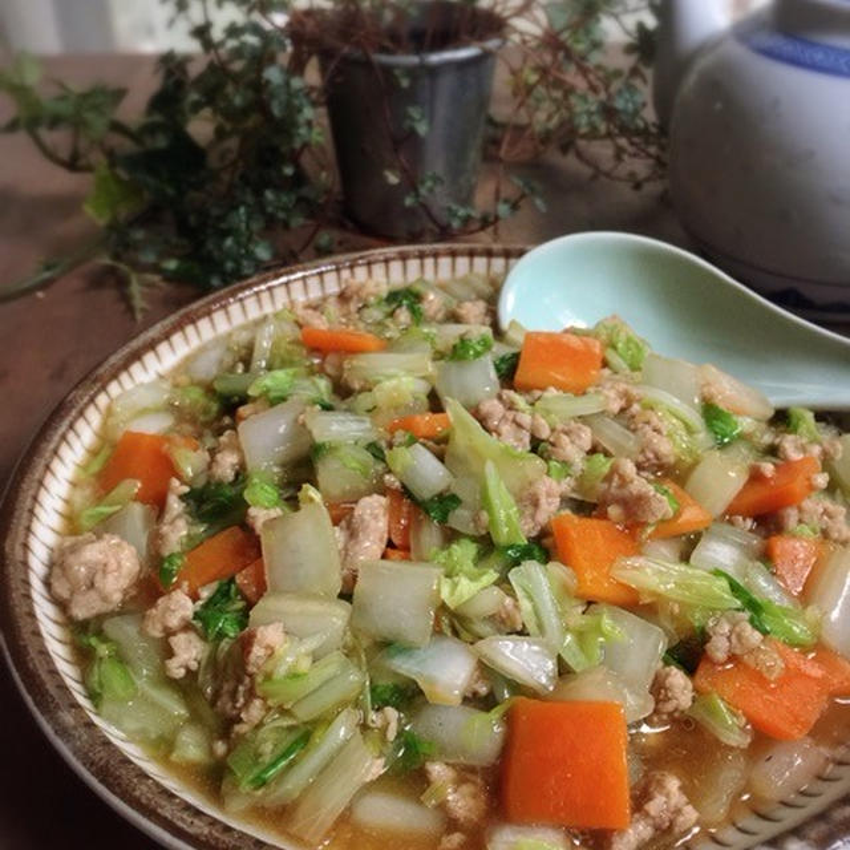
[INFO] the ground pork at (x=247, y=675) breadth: 1 cm
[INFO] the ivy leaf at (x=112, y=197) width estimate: 2 cm
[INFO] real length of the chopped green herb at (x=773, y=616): 3 cm
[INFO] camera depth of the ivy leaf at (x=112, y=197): 56 cm
